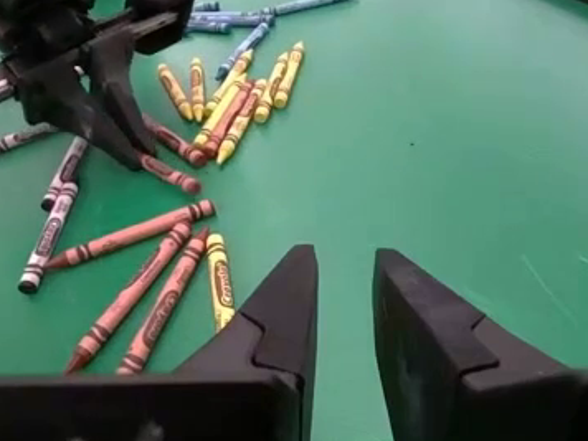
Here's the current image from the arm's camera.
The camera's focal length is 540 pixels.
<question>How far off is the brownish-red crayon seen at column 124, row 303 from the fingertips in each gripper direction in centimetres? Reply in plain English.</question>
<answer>Estimate: 9.1 cm left, 8.3 cm down and 12.0 cm forward.</answer>
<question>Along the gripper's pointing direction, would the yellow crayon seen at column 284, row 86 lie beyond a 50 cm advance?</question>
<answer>no</answer>
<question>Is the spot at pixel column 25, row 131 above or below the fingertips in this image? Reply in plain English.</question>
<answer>The spot at pixel column 25, row 131 appears above the fingertips in the image.</answer>
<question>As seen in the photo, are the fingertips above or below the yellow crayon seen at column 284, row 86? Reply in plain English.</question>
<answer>In the photo, the fingertips are below the yellow crayon seen at column 284, row 86.</answer>
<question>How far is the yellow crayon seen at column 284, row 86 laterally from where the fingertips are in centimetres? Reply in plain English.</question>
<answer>2.0 cm left, more or less.</answer>
